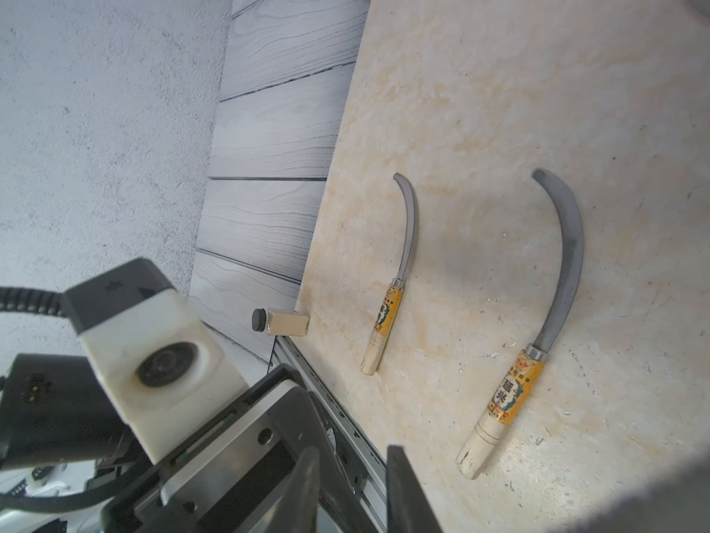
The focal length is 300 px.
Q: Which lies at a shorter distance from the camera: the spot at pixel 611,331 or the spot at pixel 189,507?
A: The spot at pixel 189,507.
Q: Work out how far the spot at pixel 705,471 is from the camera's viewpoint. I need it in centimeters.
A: Around 18 centimetres.
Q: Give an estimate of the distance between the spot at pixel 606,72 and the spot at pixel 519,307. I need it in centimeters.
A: Around 19 centimetres.
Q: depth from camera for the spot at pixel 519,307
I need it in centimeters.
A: Around 28 centimetres.
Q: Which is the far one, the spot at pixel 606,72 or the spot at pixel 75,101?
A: The spot at pixel 75,101.
